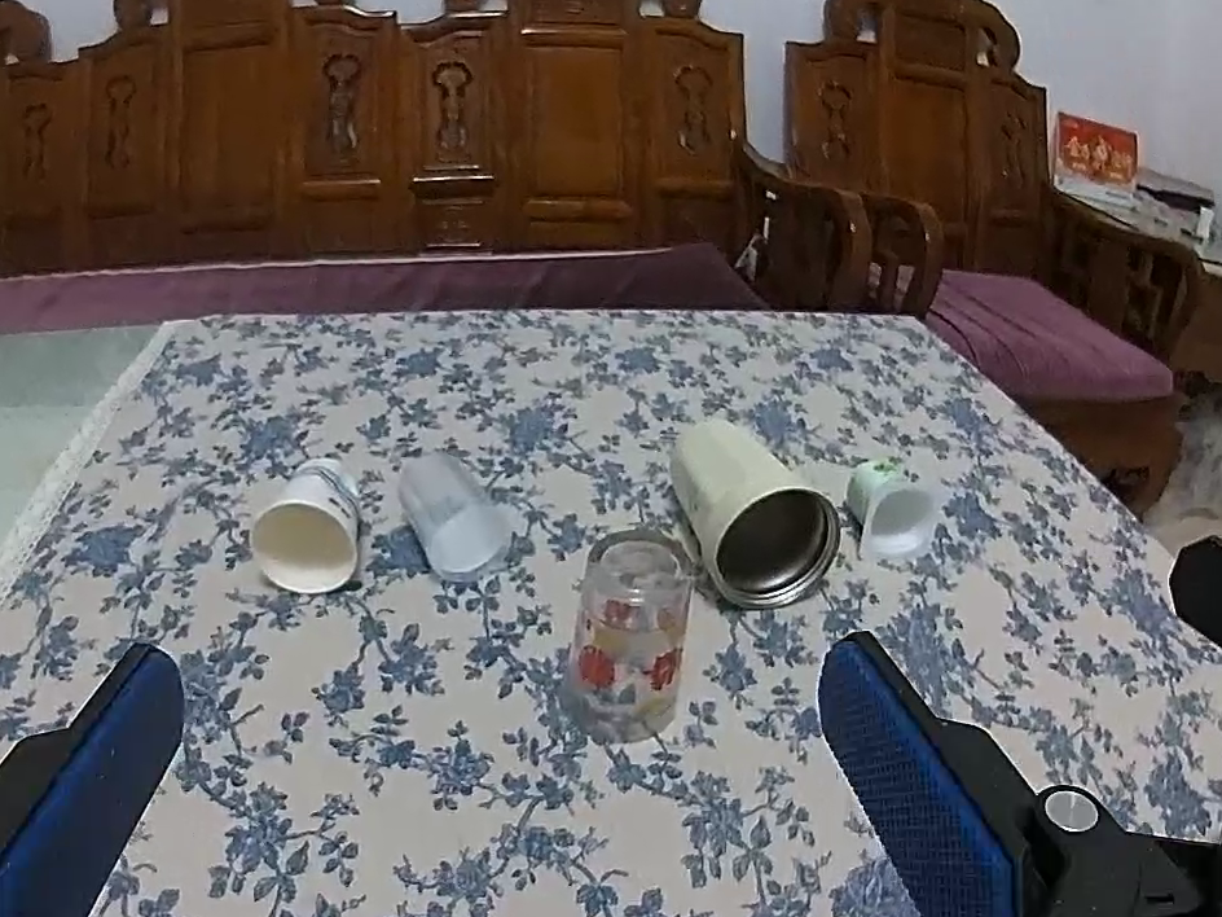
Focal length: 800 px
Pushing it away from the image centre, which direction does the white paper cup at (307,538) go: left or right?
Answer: Left.
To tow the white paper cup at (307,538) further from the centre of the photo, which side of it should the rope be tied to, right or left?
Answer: Left.
